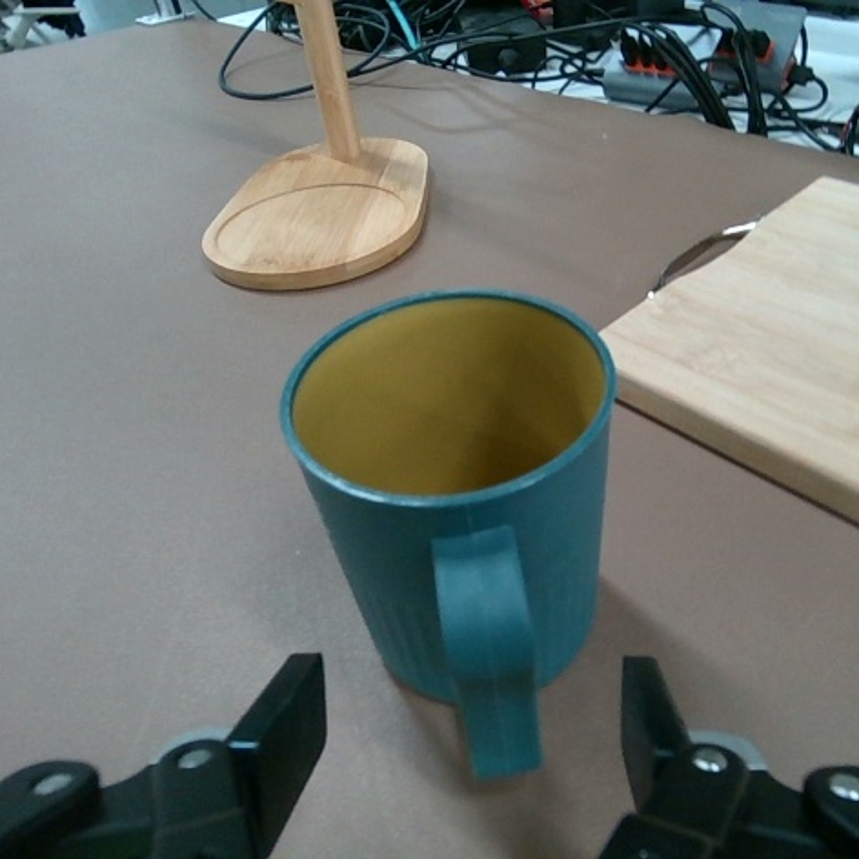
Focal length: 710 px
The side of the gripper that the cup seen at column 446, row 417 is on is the left.
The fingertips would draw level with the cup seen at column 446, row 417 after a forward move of 2.7 inches.
